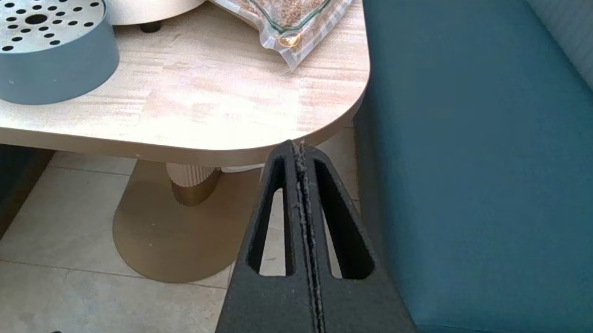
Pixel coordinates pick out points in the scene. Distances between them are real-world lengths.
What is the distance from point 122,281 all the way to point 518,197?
33.30 inches

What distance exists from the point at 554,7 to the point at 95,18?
127.8cm

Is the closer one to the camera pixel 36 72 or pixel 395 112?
pixel 36 72

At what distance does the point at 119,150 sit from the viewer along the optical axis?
303 mm

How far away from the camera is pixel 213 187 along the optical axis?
3.827 feet

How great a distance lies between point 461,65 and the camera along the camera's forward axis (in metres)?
0.93

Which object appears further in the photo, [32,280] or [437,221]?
[32,280]

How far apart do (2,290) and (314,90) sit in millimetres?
946

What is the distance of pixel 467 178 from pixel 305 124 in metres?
0.47

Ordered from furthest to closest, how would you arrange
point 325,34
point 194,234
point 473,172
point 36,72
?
1. point 194,234
2. point 473,172
3. point 325,34
4. point 36,72

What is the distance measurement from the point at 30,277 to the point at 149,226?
311mm

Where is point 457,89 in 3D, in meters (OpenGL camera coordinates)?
(0.332, 0.160, -0.866)

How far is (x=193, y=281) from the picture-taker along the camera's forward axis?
980mm

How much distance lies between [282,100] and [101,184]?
0.93 metres

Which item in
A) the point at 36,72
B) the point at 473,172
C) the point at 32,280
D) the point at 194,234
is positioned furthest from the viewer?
the point at 194,234

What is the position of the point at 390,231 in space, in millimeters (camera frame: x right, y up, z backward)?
(146, -103, -649)

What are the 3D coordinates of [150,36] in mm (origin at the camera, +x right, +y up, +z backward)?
(-150, 133, -398)

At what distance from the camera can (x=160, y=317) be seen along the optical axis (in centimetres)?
87.9

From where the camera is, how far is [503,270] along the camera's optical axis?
0.59 m

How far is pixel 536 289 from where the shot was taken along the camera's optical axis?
0.58m

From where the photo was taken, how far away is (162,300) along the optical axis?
905 mm

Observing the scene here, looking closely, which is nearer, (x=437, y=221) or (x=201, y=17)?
(x=201, y=17)

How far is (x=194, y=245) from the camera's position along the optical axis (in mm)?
1067
